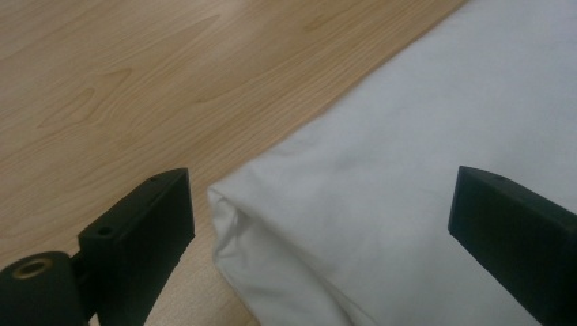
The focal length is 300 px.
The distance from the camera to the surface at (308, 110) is 18 centimetres.
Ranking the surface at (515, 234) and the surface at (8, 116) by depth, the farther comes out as the surface at (8, 116).
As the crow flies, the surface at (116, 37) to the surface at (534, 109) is 27 centimetres.
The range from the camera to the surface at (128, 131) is 17 centimetres.
